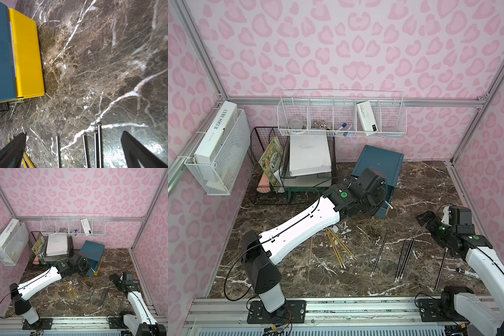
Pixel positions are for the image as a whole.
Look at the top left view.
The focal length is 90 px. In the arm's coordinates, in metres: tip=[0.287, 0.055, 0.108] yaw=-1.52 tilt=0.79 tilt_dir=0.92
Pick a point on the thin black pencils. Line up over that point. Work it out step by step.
Thin black pencils: at (85, 145)
Where the gripper would land: (105, 114)
Error right in the image ≈ -0.040 m
Error up in the image ≈ -0.067 m
Image right, in the arm's axes = (cos(yaw), sin(yaw)) = (cos(-1.52), sin(-1.52)) = (0.051, -0.999)
Image up, in the arm's axes = (-sin(yaw), cos(yaw)) = (0.999, 0.051)
Move = error right × image right + error up × image up = -0.040 × (0.051, -0.999) + (-0.067) × (0.999, 0.051) = (-0.069, 0.037) m
New position = tip + move = (0.287, 0.055) + (-0.069, 0.037) = (0.218, 0.092) m
Distance to move = √((-0.069)² + 0.037²) = 0.078 m
Lined up already (within 0.02 m)? 0.078 ≥ 0.02, so no
